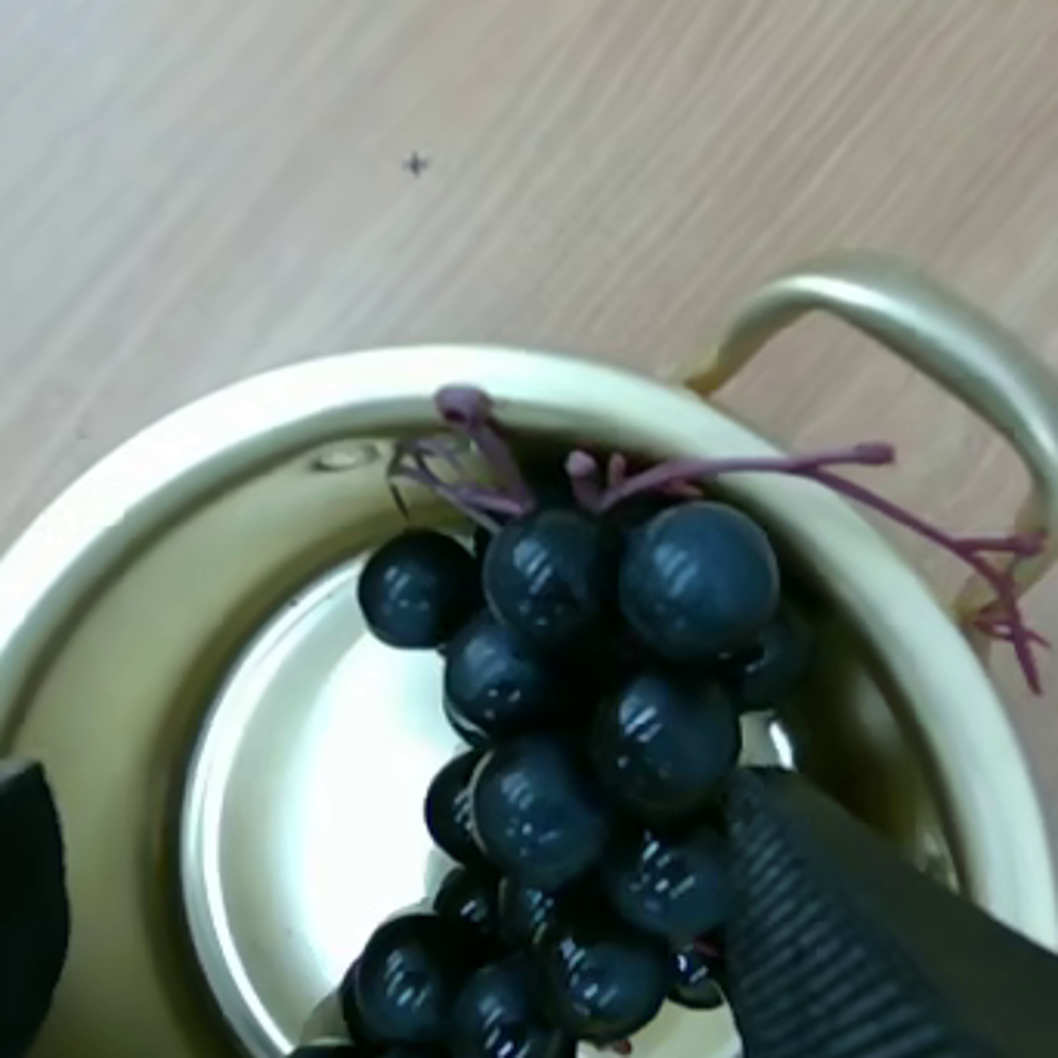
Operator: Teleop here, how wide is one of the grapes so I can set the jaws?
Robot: 1.7 cm.
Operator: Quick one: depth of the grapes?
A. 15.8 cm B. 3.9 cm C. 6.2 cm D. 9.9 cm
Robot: A
